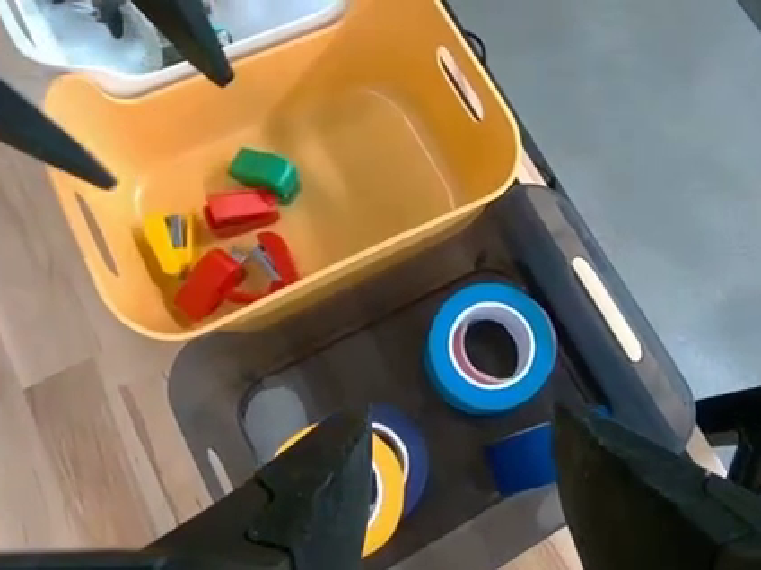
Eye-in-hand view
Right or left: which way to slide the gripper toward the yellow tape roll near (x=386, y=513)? From what I can see, left.
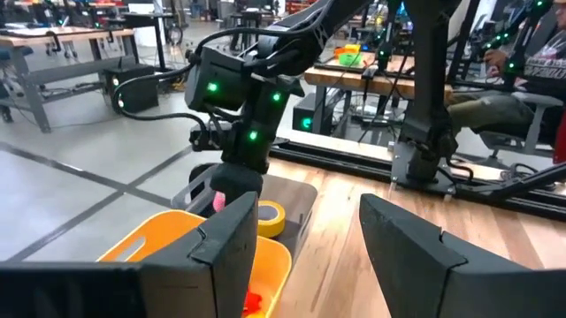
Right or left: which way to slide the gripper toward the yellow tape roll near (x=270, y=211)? From what I can see, left.
